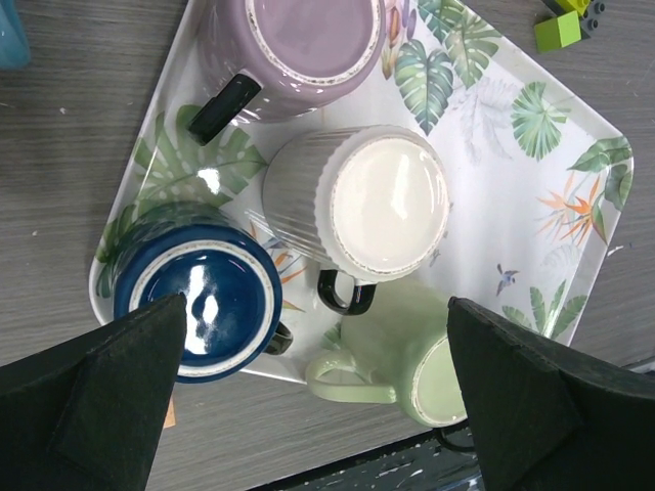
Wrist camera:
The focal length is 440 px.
Q: Camera distance of point (566, 327) (centimetres)? No need to be exact.
A: Around 46 cm.
Q: what is distance of point (96, 20) to the camera
(Unit: centimetres) No need to be exact.
A: Around 25 cm.
Q: what is distance of point (467, 31) to the camera
(Unit: centimetres) No need to be exact.
A: Around 35 cm.
Q: Depth reading at point (569, 79) (centimetres)? No need to be exact.
A: Around 42 cm.
Q: How far does point (358, 186) lie from the point of view of this shot (centimetres)? No need to be exact.
A: Around 22 cm.
Q: depth from camera for point (631, 366)
(Unit: centimetres) No need to be exact.
A: Around 55 cm.
Q: Guess how far point (148, 211) is from the lens. (Unit: centimetres) No need to be exact.
A: Around 27 cm.
Q: Determine the distance from point (96, 20) to point (148, 211). (Unit: centimetres) No need to be exact.
A: Around 11 cm.
